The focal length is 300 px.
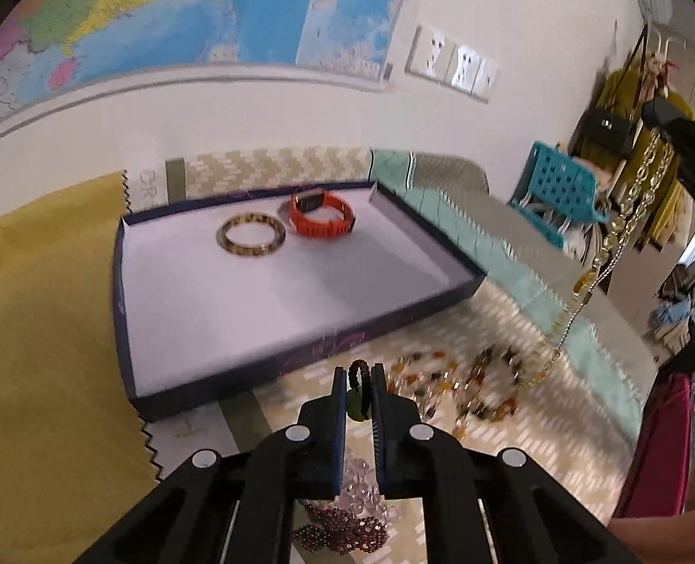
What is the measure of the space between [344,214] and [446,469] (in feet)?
0.95

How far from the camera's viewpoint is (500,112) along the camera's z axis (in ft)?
1.79

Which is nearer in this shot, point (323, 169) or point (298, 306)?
point (298, 306)

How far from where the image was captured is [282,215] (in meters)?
0.30

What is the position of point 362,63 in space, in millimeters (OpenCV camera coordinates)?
(19, -305, 336)

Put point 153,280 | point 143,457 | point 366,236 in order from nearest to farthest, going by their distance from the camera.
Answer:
point 143,457
point 153,280
point 366,236

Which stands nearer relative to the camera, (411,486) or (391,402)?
(411,486)

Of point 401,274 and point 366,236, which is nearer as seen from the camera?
point 401,274

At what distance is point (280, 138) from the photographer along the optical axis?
35.6cm

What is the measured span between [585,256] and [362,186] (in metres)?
1.04

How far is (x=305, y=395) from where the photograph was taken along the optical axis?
0.568 ft

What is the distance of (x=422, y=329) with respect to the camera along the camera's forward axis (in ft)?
0.78

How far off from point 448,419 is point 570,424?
130 millimetres

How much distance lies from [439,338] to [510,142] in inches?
26.77

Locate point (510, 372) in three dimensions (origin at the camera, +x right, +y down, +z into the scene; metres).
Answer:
(0.138, 0.075, 0.219)

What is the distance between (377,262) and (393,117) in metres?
0.29

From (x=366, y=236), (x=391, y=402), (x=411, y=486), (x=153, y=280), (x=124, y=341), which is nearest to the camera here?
(x=411, y=486)

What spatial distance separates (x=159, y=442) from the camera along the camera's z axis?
0.12 meters

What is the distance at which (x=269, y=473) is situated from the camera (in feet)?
0.20

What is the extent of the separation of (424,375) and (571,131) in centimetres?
120.0

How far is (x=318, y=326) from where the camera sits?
213 mm

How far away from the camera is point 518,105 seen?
0.56 m

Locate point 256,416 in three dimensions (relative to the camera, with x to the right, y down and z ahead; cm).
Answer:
(-5.3, 7.7, 15.6)
